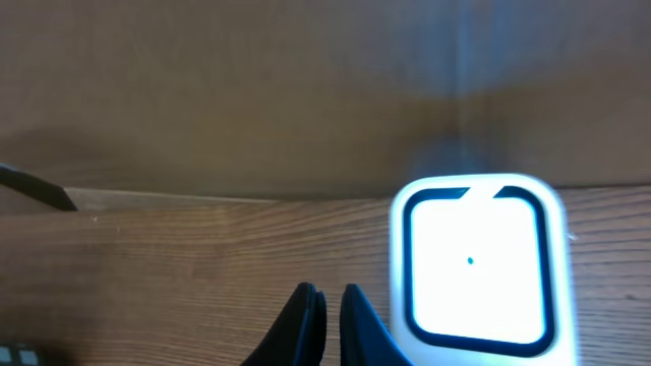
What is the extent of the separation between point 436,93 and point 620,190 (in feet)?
0.543

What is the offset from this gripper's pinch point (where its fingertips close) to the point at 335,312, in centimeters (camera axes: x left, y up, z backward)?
(-0.8, -7.1, -17.3)

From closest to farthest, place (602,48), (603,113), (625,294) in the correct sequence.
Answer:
(602,48)
(603,113)
(625,294)

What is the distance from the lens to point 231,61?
0.196m

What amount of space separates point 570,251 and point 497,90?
0.443 ft

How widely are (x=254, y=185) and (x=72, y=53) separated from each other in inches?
7.39

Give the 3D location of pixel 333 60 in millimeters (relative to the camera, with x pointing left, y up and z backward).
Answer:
(-4, 67, -180)

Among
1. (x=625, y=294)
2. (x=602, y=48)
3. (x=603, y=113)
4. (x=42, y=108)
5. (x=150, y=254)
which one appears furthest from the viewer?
(x=150, y=254)

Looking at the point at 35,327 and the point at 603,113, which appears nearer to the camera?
the point at 603,113

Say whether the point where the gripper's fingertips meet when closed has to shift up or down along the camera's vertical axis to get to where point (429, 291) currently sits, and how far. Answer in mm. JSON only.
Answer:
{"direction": "down", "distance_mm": 26}

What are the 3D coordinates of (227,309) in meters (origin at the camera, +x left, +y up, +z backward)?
(0.092, -0.117, -0.305)

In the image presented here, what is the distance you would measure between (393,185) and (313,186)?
79 millimetres

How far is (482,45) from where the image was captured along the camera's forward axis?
0.505ft

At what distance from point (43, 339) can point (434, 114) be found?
0.477 m

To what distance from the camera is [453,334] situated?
0.568 feet

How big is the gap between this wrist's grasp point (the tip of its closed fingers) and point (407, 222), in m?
0.109

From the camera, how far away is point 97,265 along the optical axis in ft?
1.303

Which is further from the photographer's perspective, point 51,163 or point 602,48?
point 51,163

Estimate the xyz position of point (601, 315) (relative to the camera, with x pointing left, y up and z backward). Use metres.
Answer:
(-0.174, -0.083, -0.206)

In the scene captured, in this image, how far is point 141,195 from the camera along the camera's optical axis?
0.457m

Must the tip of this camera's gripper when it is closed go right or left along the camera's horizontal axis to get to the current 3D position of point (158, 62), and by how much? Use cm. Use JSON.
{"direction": "left", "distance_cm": 10.7}

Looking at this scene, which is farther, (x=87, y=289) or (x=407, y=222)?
(x=87, y=289)

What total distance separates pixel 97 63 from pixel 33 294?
0.364m

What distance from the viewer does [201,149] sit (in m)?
0.309

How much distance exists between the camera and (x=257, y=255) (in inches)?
12.67

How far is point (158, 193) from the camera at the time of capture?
1.425 feet

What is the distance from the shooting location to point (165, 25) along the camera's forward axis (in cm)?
18.2
